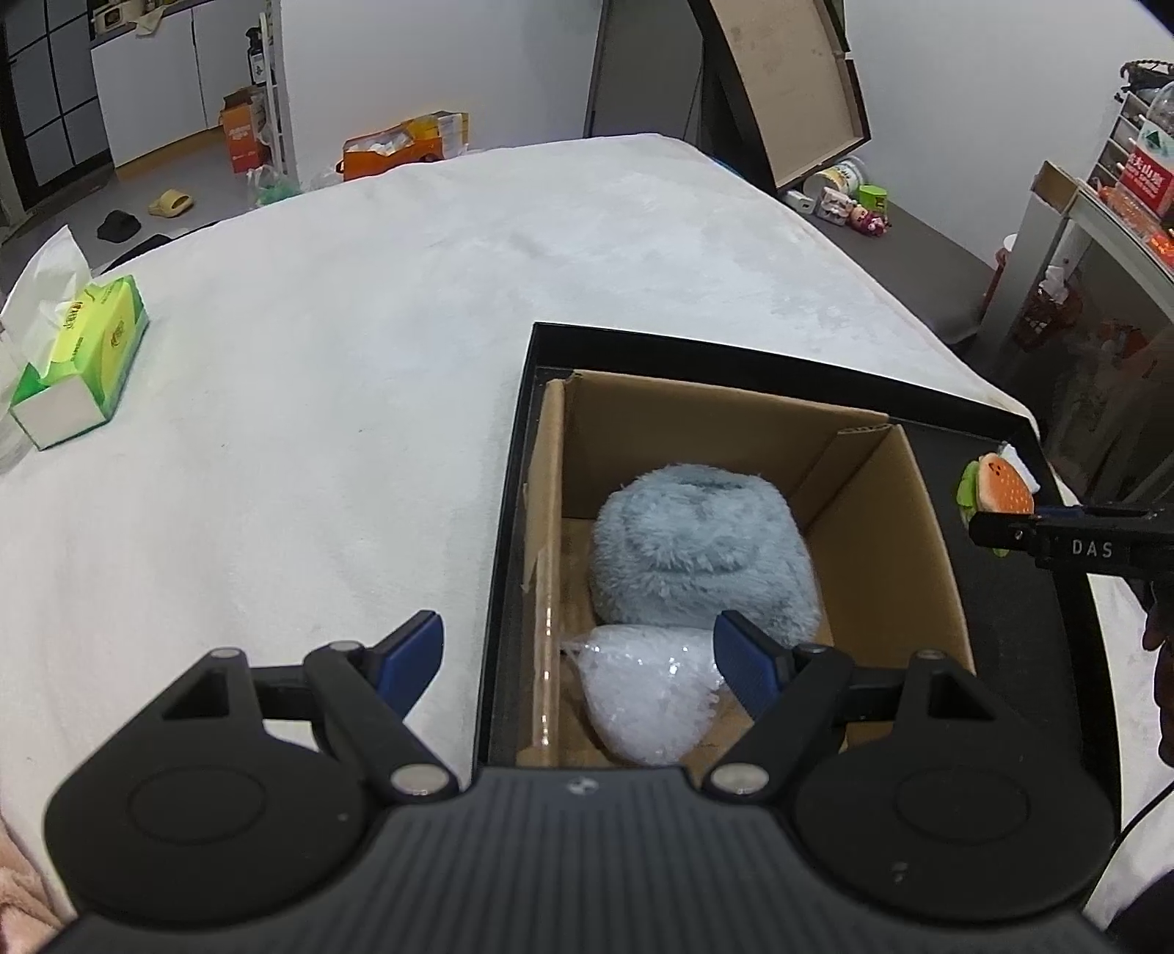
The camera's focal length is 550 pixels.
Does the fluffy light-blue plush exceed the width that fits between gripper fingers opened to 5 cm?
Yes.

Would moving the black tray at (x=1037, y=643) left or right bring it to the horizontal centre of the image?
left

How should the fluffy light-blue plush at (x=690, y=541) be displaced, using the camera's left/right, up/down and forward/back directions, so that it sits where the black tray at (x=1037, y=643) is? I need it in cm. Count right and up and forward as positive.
(+28.2, -9.0, +8.2)

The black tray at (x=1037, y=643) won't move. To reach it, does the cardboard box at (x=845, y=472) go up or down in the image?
down

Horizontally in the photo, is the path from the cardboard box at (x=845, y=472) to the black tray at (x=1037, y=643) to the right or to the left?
right

